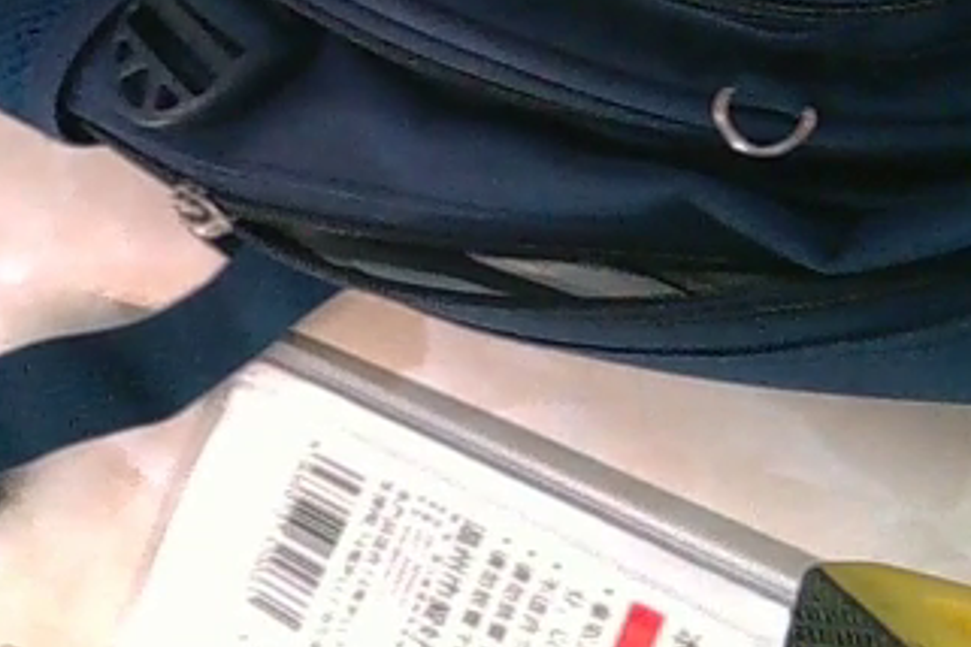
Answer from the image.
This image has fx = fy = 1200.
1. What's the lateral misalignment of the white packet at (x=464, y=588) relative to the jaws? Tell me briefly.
Should be 1.1 inches right.
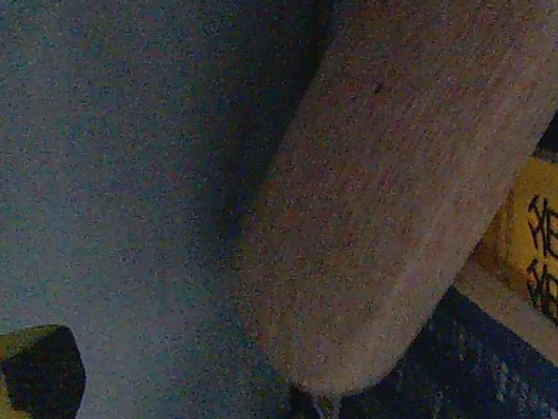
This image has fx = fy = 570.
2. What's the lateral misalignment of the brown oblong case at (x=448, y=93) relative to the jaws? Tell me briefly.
Should be 0.6 inches right.
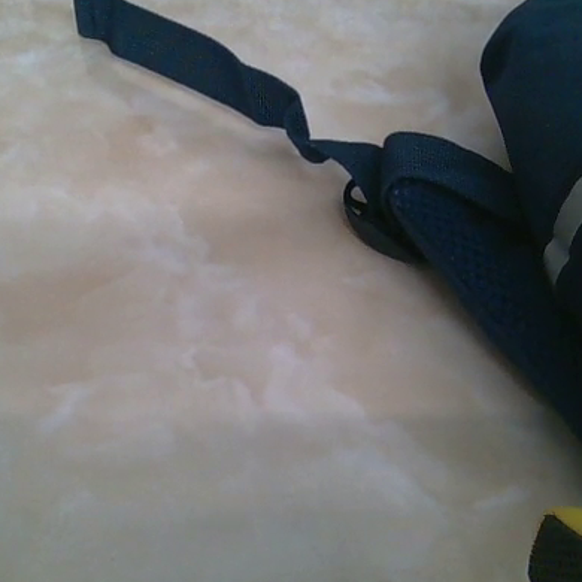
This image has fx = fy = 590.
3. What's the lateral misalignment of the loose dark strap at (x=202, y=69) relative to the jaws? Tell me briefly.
Should be 0.6 inches left.
